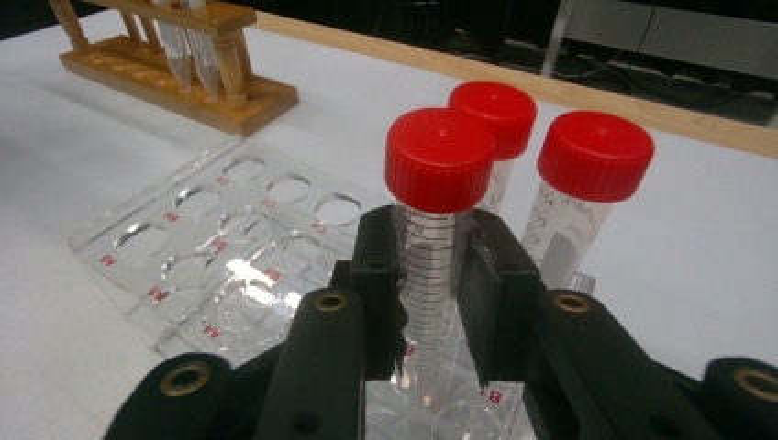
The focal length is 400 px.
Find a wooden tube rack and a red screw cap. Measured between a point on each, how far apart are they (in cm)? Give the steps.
Wooden tube rack: pixel (122, 61), depth ≈ 37.3 cm
Red screw cap: pixel (492, 101), depth ≈ 7.6 cm
Offset in the image plane ≈ 30.0 cm
Depth offset = 37.3 − 7.6 = 29.7 cm
Straight-line distance = √(offset in the image plane² + depth offset²) = √(30.0² + 29.7²) = 42.2 cm
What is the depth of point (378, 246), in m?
0.083
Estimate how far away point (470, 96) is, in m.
0.078
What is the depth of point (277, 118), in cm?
32.8
